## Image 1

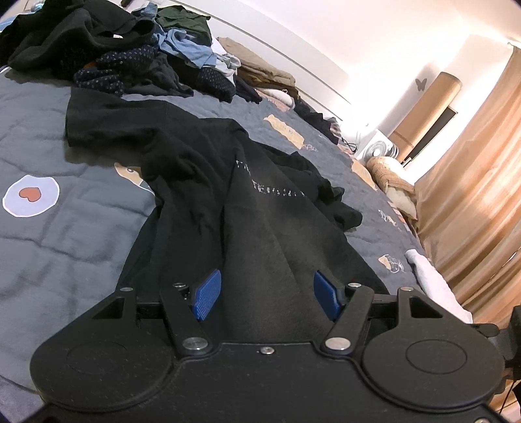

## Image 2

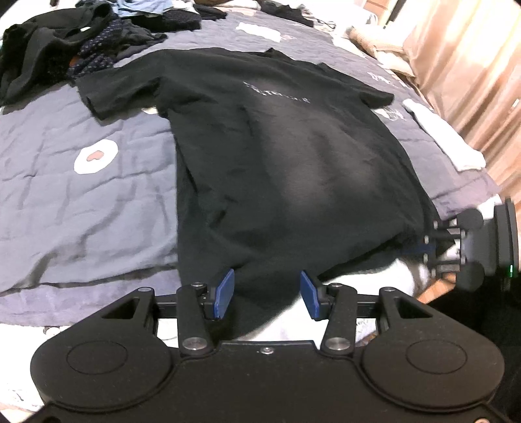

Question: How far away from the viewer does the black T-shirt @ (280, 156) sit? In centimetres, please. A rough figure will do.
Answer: around 33 cm

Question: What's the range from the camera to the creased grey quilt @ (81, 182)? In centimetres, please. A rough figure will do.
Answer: around 24 cm

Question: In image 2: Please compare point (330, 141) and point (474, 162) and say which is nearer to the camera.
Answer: point (330, 141)

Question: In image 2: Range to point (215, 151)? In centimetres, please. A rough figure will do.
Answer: around 30 cm

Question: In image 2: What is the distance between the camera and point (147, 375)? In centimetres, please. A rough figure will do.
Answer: around 5 cm

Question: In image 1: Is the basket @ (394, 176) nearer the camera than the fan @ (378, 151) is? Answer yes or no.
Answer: yes

